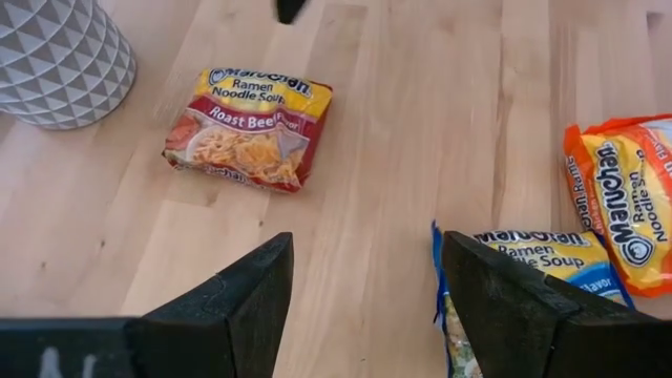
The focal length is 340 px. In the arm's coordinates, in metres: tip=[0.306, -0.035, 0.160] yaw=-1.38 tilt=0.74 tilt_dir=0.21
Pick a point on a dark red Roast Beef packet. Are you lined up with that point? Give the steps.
Dark red Roast Beef packet: at (249, 128)
Spot straight below the gripper: (356, 300)
Offset right in the picture ≈ -0.086 m
Offset up in the picture ≈ 0.133 m
Picture right, in the arm's axes = (cos(yaw), sin(yaw)) = (cos(-1.38), sin(-1.38)) = (0.190, -0.982)
Picture up, in the arm's axes = (-sin(yaw), cos(yaw)) = (0.982, 0.190)
Move = offset right * picture right + offset up * picture up = -0.086 * (0.190, -0.982) + 0.133 * (0.982, 0.190) = (0.114, 0.110) m
Goal = tip + move = (0.306, -0.035) + (0.114, 0.110) = (0.420, 0.075) m
Distance to move = sqrt(0.114^2 + 0.110^2) = 0.158 m
Lined up (within 0.02 m)? 0.158 >= 0.02, so no
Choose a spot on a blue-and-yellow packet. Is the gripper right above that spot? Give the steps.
Blue-and-yellow packet: at (575, 257)
Spot straight below the gripper: (356, 300)
Offset right in the picture ≈ 0.149 m
Offset up in the picture ≈ 0.023 m
Picture right, in the arm's axes = (cos(yaw), sin(yaw)) = (cos(-1.38), sin(-1.38)) = (0.190, -0.982)
Picture up, in the arm's axes = (-sin(yaw), cos(yaw)) = (0.982, 0.190)
Move = offset right * picture right + offset up * picture up = 0.149 * (0.190, -0.982) + 0.023 * (0.982, 0.190) = (0.051, -0.142) m
Goal = tip + move = (0.306, -0.035) + (0.051, -0.142) = (0.357, -0.177) m
Distance to move = sqrt(0.051^2 + (-0.142)^2) = 0.151 m
Lined up (within 0.02 m)? 0.151 >= 0.02, so no
